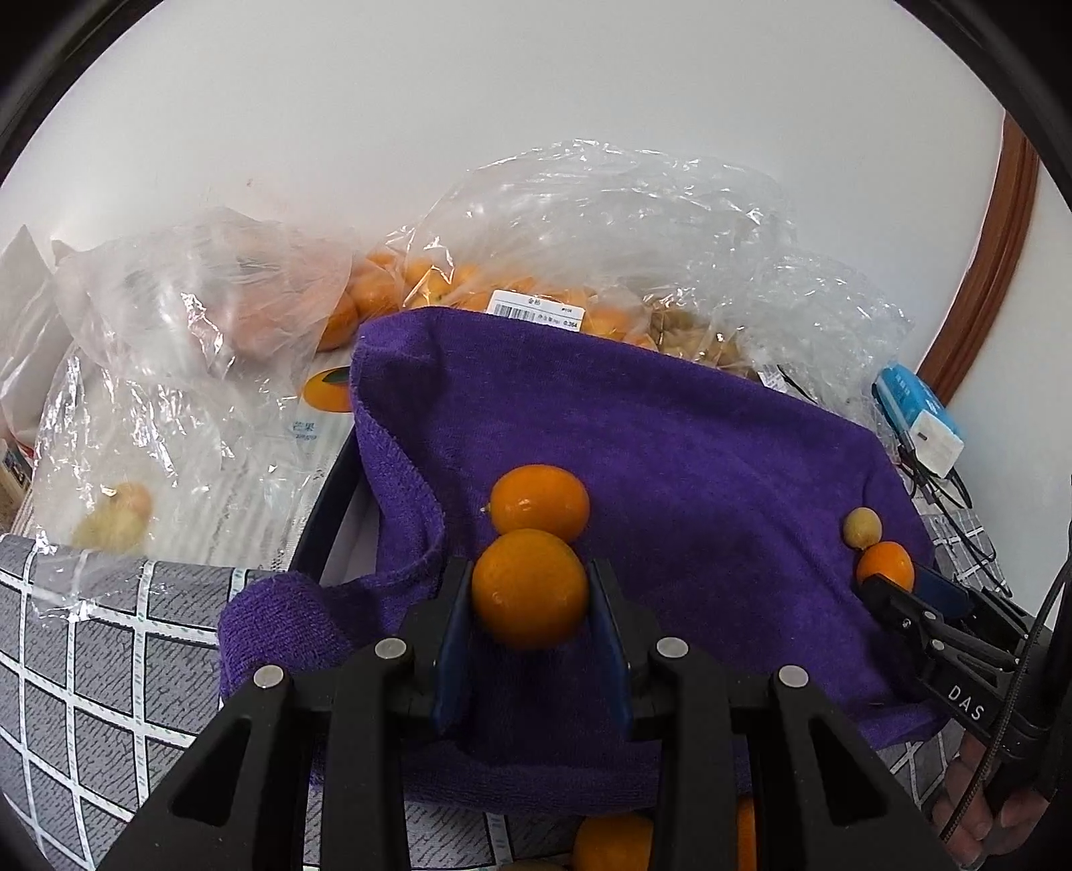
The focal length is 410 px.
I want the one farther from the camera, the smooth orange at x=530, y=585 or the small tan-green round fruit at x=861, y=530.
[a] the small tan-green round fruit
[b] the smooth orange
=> a
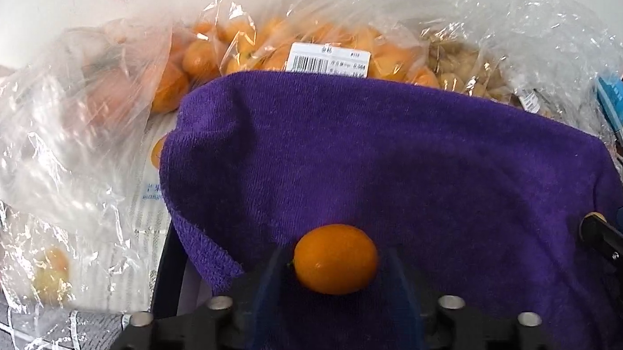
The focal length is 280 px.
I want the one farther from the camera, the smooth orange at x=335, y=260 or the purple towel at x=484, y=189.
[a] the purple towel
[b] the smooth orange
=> a
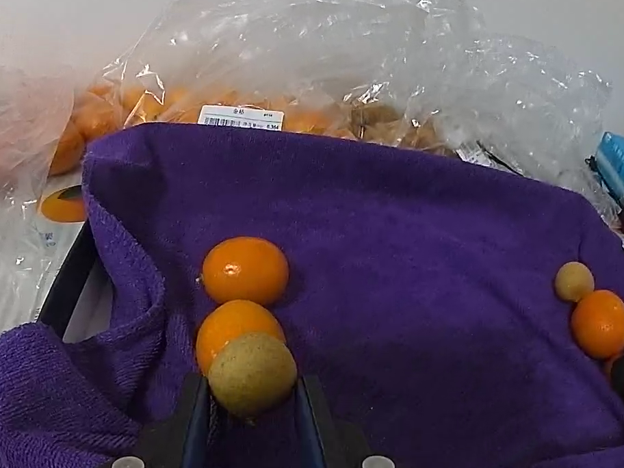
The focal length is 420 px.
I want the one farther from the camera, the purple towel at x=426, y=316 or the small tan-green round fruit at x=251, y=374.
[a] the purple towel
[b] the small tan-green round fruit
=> a
